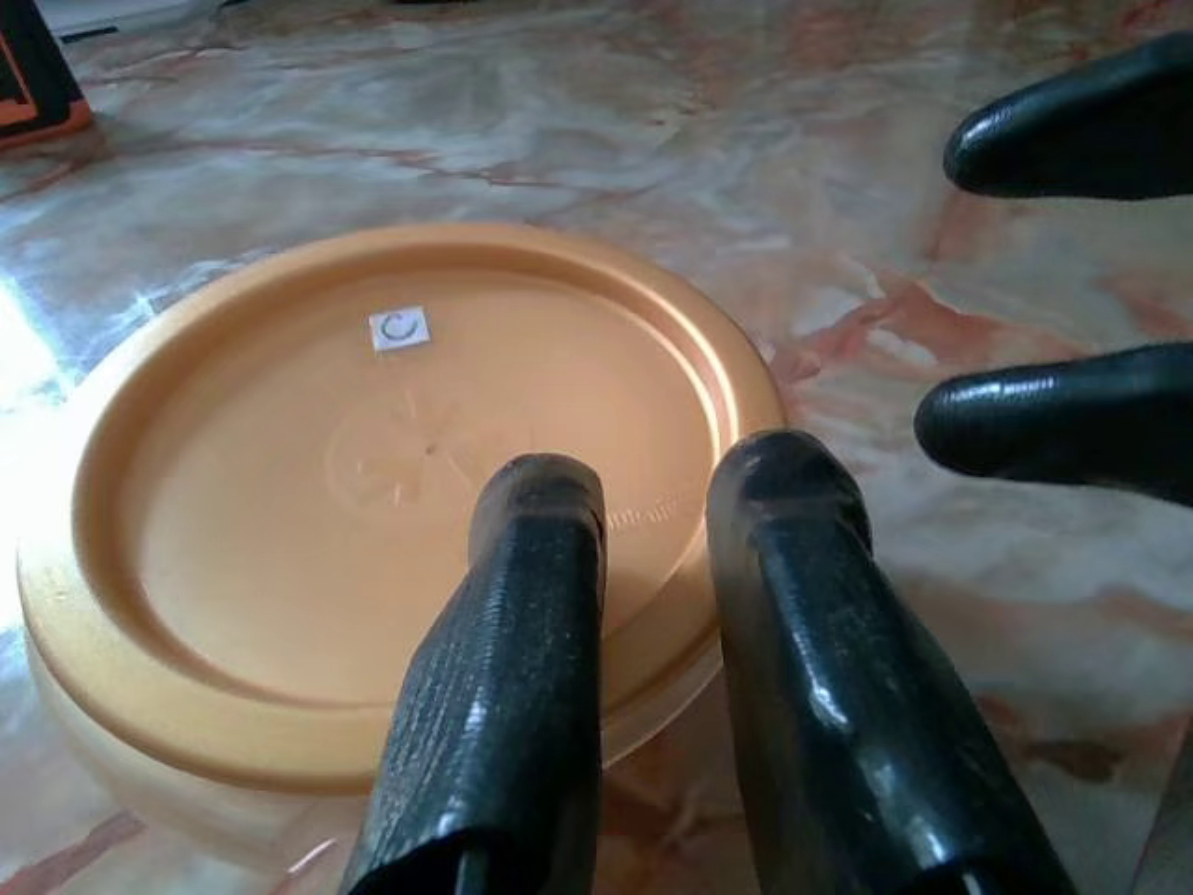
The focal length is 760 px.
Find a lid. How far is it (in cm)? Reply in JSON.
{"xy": [317, 468], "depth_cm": 13.3}
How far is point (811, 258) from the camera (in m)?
0.275
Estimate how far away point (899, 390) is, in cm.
21.7
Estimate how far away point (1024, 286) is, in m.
0.254
